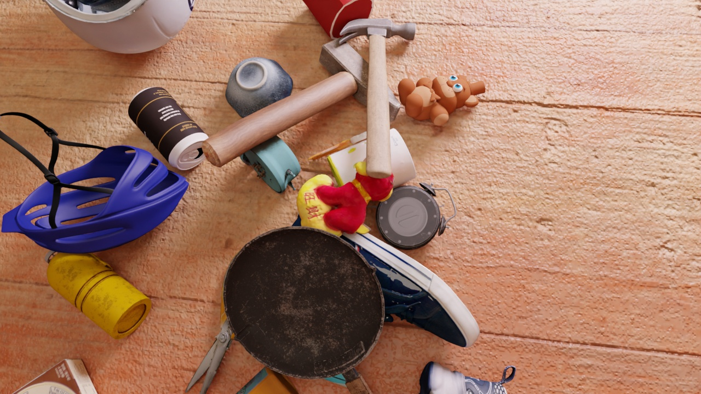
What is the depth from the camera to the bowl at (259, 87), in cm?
79.8
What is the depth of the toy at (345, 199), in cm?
65.0
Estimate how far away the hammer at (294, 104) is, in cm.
72.1
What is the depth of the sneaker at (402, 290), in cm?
66.9
